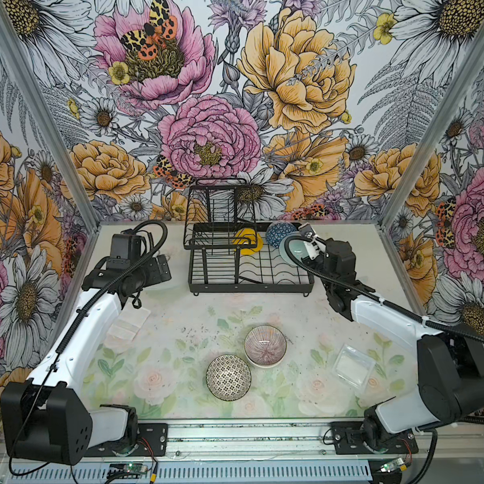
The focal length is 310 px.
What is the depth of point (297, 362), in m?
0.88
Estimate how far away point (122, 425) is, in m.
0.63
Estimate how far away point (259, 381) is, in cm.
84.6
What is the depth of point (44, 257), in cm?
94.9
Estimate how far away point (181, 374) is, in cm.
86.0
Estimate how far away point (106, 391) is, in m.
0.83
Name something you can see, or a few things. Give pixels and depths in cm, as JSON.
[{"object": "dotted pattern bowl", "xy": [229, 377], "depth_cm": 84.5}, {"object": "yellow bowl", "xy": [247, 236], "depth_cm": 83.8}, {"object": "clear plastic container", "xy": [352, 367], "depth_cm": 87.4}, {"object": "pink striped bowl", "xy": [266, 345], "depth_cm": 87.7}]
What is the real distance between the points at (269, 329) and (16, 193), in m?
0.78
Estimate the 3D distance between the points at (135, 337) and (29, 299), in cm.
31.7
